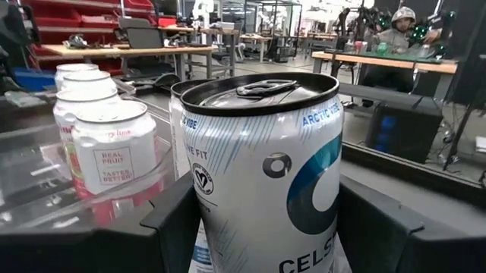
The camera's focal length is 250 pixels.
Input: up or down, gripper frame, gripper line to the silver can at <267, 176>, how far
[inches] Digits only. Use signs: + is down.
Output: -0.8
